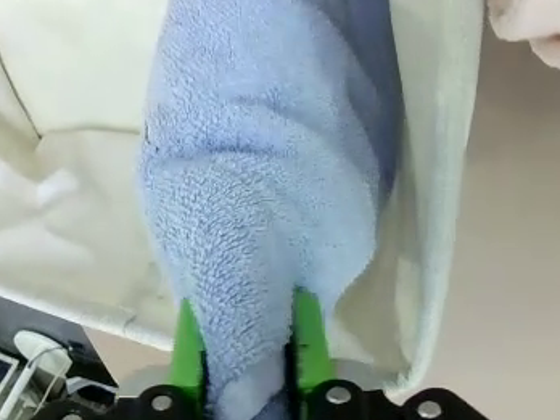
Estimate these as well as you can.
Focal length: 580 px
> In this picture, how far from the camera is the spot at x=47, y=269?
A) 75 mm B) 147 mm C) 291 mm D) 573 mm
C) 291 mm
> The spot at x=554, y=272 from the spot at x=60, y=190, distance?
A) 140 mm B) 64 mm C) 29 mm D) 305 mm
D) 305 mm
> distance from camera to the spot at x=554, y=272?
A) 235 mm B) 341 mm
B) 341 mm
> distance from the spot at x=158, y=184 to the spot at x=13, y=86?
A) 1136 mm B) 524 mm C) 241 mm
C) 241 mm
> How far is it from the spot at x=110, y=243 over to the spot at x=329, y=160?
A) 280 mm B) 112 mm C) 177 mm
C) 177 mm
